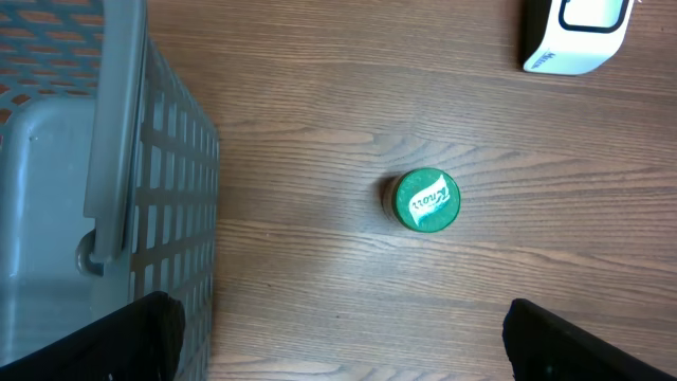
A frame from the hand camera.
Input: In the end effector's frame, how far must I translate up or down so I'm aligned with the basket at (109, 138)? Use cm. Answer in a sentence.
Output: In the gripper frame, the vertical correction needed to align with the basket at (109, 138) is 2.8 centimetres up.
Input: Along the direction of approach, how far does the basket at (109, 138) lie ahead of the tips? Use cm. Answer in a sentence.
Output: Projected onto the approach axis, the distance from the fingertips to the basket at (109, 138) comes to 7.2 centimetres.
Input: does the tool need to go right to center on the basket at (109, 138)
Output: Nope.
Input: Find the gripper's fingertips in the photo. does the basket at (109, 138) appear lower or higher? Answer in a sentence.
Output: In the photo, the basket at (109, 138) appears higher than the gripper's fingertips.
